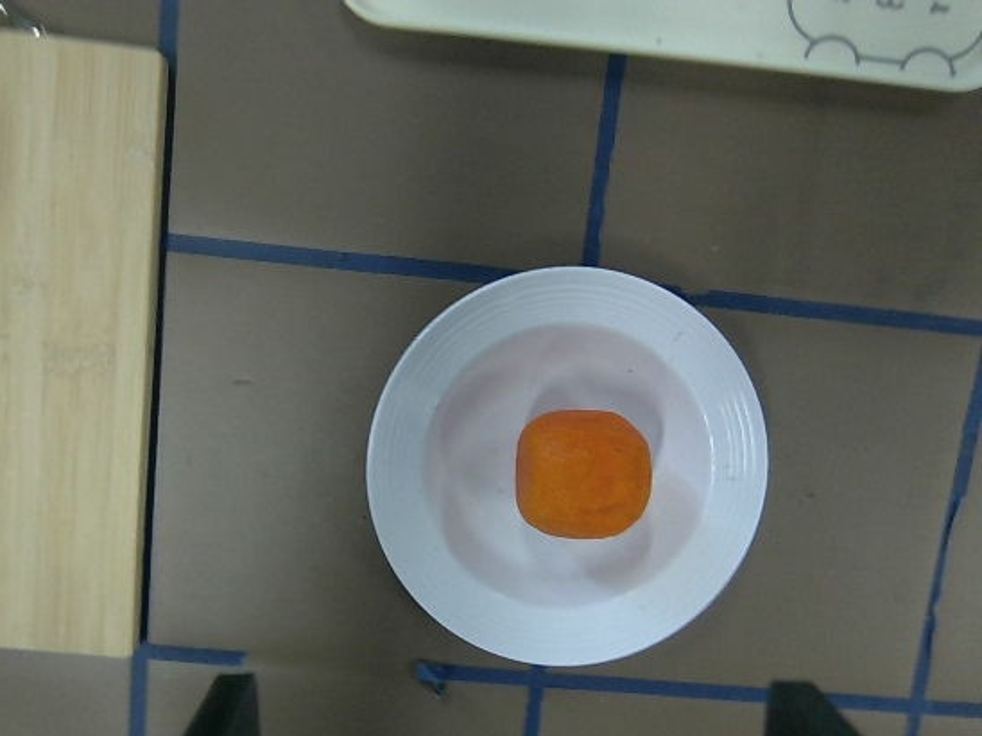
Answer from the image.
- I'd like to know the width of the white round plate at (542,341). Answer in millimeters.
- 226 millimeters
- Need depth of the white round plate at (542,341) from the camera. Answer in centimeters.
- 46.3 centimeters
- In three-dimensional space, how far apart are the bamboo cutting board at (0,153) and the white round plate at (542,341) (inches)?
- 12.2 inches
